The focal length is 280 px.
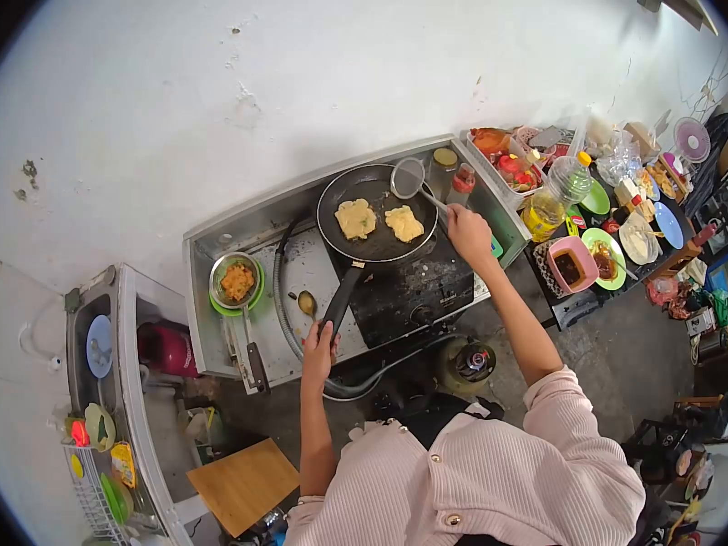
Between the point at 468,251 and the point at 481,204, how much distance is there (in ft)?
1.163

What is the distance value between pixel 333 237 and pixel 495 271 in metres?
0.335

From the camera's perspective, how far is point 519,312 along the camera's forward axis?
35.4 cm

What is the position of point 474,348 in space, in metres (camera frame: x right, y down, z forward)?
(0.447, 0.305, 1.037)

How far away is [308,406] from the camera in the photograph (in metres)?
0.372

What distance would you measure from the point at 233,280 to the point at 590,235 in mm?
1046

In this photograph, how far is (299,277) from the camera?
73.3cm

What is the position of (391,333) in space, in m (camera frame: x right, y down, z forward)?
(0.060, 0.132, 0.602)

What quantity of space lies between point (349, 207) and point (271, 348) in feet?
1.298

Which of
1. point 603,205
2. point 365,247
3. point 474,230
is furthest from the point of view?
point 603,205

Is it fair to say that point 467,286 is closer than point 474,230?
No

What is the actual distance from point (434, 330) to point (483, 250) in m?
0.805

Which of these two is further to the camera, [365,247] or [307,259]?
[307,259]

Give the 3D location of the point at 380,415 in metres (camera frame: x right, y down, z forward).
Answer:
(0.077, 0.676, 1.209)

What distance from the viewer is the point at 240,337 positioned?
0.691m

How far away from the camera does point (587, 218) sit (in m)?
0.671

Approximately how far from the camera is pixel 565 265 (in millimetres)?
604

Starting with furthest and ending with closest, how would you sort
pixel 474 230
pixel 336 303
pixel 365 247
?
pixel 365 247, pixel 336 303, pixel 474 230

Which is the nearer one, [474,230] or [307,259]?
[474,230]

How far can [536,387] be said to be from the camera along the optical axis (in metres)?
0.303

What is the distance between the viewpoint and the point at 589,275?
569 millimetres

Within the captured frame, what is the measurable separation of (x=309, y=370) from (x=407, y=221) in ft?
1.211

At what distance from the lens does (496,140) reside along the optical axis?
614 mm
